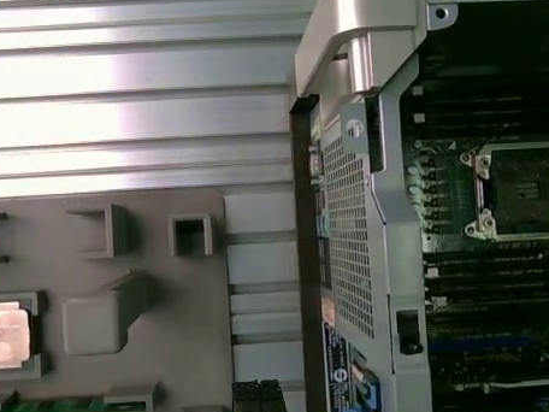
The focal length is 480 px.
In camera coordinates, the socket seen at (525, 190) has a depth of 15 inches.
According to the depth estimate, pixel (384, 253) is 9 inches from the camera.
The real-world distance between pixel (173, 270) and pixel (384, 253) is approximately 8 inches.
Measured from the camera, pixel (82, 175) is 15 inches away.
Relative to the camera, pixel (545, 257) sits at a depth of 15 inches.
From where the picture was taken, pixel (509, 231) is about 15 inches away.
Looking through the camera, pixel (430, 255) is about 15 inches away.
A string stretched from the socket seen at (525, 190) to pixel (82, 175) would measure 14 inches.
